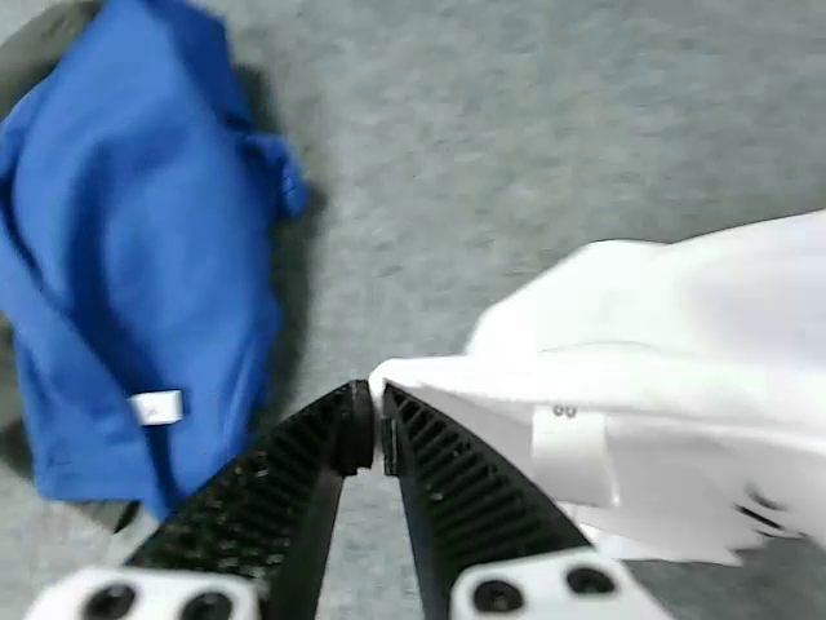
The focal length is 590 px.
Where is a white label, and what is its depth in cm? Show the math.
Pixel: (158, 407)
Opposite edges: (134, 411), (182, 406)
Size in pixels = sqrt((182 - 134)^2 + (411 - 406)^2) = 48 px
True size ≈ 2.0 cm
Depth = focal length * true size / size in pixels = 590 * 2.0 / 48 = 24.6 cm
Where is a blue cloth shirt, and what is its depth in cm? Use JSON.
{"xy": [129, 258], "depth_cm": 24.7}
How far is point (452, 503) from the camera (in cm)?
9.1
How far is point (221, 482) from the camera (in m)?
0.09
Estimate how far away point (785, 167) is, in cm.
26.9
